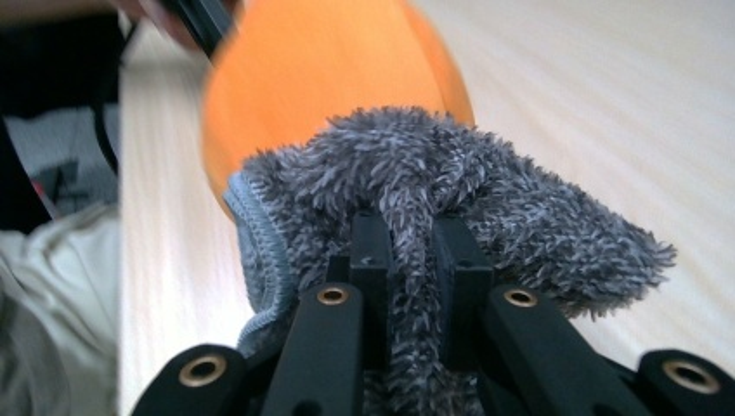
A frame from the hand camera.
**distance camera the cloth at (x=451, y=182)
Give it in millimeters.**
98 mm or so.

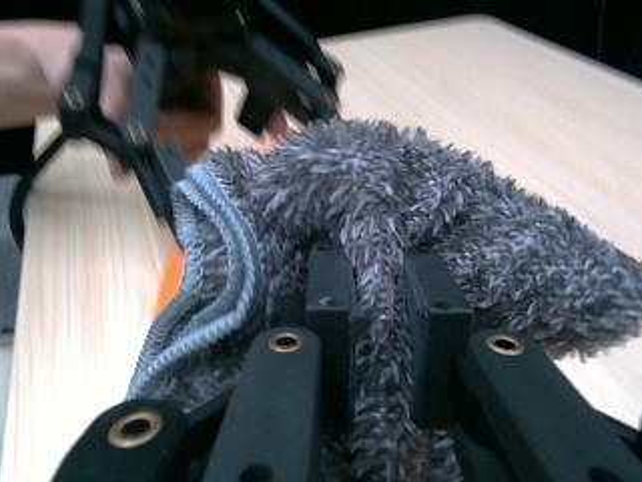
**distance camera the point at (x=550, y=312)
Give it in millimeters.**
92 mm or so.

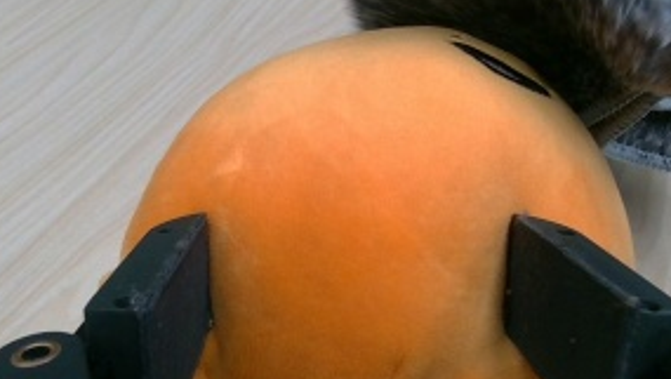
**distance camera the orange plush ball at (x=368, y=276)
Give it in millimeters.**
83 mm or so.

